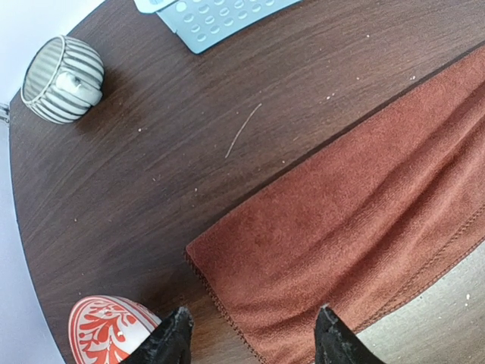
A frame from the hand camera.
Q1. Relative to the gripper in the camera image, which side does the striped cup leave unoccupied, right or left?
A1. Right.

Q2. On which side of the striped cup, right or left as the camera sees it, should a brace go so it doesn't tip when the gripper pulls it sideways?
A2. Right.

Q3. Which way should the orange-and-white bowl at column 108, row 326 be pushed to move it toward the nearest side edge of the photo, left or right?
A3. Left.

